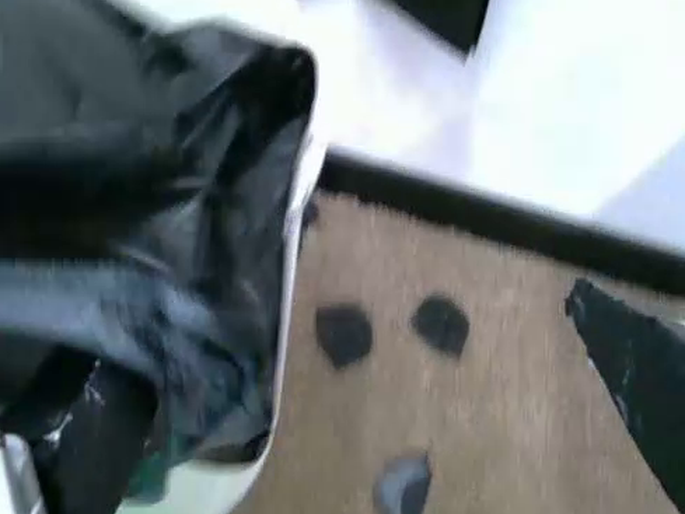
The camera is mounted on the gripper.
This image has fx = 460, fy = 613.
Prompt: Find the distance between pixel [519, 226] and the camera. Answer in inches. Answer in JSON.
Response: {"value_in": 22.8}

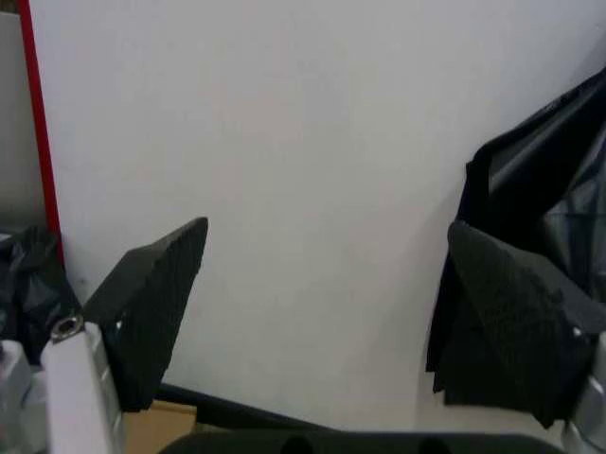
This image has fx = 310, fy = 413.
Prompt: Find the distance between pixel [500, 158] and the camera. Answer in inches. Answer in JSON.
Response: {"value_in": 14.8}

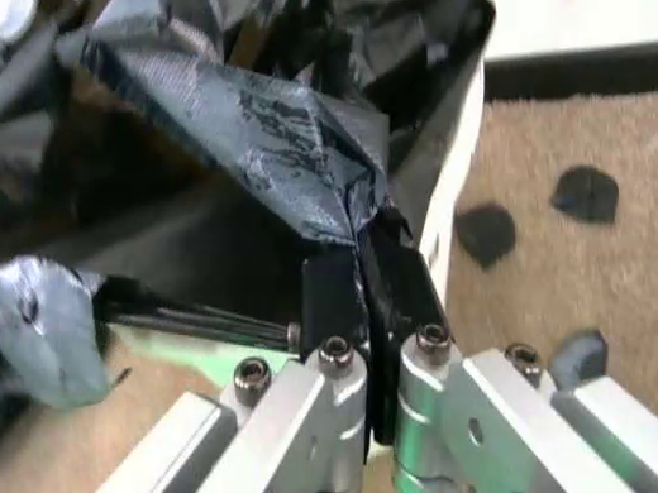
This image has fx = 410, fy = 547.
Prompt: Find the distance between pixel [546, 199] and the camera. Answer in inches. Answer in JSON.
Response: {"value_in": 19.0}

